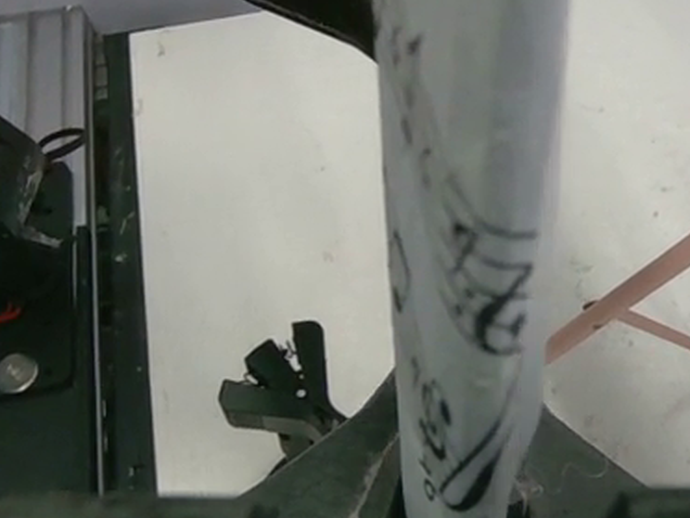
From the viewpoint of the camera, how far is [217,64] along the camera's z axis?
0.752 m

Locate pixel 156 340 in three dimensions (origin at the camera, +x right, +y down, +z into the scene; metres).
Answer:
(-0.132, 0.059, 0.606)

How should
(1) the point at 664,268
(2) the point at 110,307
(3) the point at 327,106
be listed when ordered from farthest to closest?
(3) the point at 327,106 → (2) the point at 110,307 → (1) the point at 664,268

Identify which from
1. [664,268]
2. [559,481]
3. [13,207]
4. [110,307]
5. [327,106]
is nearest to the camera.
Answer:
[559,481]

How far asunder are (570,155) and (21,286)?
0.429 m

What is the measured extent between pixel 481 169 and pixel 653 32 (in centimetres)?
74.9

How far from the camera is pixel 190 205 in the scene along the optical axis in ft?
2.199

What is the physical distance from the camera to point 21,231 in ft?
1.837

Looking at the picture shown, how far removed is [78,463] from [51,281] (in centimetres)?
13.7

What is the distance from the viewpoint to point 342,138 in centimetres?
69.1

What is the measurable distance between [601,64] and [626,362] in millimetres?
297

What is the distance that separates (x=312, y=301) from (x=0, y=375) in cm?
21.6

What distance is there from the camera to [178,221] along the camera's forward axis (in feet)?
2.172

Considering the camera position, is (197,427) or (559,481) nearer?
(559,481)

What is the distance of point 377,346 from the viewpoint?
584 mm

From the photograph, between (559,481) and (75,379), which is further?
(75,379)

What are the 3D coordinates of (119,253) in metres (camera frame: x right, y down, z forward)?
(-0.170, -0.004, 0.653)

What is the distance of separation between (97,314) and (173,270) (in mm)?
62

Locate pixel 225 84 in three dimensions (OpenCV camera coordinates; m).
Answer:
(-0.102, -0.154, 0.738)

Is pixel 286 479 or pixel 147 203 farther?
pixel 147 203

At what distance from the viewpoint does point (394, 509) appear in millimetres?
80

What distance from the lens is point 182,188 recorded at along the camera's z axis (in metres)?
0.680

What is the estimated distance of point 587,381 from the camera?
1.804 feet
